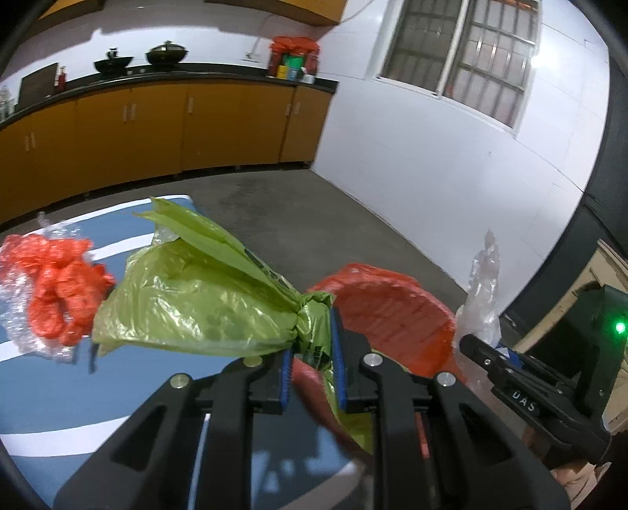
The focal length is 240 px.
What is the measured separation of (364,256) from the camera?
50.85 inches

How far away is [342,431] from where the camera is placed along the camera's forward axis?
18.0cm

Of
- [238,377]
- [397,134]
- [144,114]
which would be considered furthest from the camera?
[397,134]

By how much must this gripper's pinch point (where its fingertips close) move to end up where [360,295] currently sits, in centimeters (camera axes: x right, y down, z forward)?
(7.2, 2.4, 23.0)

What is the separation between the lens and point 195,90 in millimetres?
1099

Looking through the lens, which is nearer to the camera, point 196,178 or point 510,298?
point 510,298

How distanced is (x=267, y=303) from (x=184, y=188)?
1.61 meters

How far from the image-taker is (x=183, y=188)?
1388 millimetres

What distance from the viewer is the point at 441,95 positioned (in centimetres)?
111.2

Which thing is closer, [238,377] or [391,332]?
[238,377]

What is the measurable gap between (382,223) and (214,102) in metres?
1.43

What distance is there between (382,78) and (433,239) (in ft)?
4.08

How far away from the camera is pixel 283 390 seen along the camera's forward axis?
63 millimetres

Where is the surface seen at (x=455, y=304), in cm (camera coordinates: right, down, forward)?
(79.8, 26.8, 115.6)

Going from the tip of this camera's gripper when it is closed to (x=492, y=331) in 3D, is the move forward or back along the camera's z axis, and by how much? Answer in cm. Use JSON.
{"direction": "forward", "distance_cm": 2.4}

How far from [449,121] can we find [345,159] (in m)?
0.89

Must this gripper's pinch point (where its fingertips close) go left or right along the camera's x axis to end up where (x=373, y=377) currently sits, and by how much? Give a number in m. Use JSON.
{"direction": "right", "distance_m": 0.019}

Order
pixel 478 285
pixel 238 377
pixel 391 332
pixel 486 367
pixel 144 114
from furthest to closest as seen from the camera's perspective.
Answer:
pixel 144 114 > pixel 391 332 > pixel 478 285 > pixel 486 367 > pixel 238 377

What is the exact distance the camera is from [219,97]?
4.037ft

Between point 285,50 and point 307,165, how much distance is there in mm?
1141

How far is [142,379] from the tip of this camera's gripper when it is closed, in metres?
0.18

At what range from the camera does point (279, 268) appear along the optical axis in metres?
1.06

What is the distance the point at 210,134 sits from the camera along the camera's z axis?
1376 millimetres

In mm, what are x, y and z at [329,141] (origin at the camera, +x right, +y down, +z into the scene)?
(137, -973, 1870)

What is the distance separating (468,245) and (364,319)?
116.1 cm

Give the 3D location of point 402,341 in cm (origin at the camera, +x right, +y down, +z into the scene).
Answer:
(16.7, 15.7, 40.5)

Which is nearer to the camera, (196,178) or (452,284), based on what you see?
(452,284)
